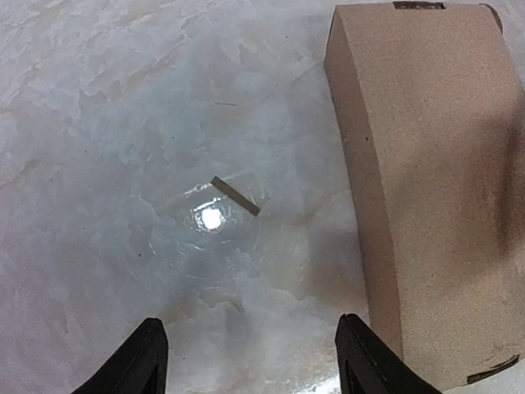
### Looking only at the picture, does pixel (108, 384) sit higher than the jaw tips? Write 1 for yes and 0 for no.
0.

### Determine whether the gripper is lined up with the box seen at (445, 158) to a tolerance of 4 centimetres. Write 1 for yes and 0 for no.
0

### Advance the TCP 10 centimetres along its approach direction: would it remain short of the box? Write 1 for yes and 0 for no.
0

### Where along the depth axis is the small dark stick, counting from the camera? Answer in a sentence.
That's 18.2 centimetres.

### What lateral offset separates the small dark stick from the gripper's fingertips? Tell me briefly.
Looks like 1.5 centimetres to the left.

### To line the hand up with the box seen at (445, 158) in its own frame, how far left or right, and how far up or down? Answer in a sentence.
The gripper should go 8.1 centimetres to the right and 3.7 centimetres up.

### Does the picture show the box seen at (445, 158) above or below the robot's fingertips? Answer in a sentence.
In the picture, the box seen at (445, 158) is above the robot's fingertips.

